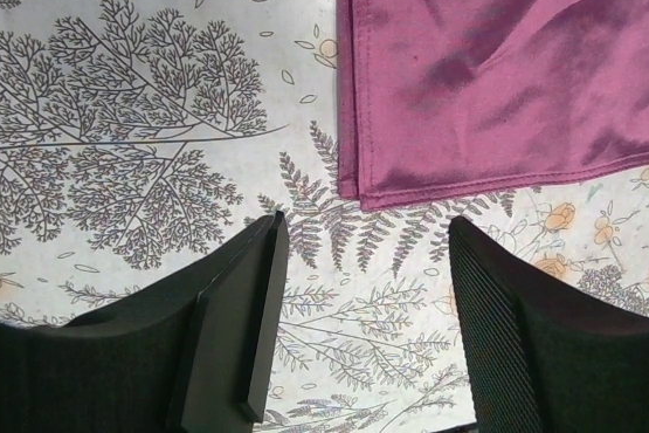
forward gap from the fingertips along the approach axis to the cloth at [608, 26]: 11.2 cm
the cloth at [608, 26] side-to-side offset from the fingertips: Right 11.1 cm
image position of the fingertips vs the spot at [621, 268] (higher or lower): Higher
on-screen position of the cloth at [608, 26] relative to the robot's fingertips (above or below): Above
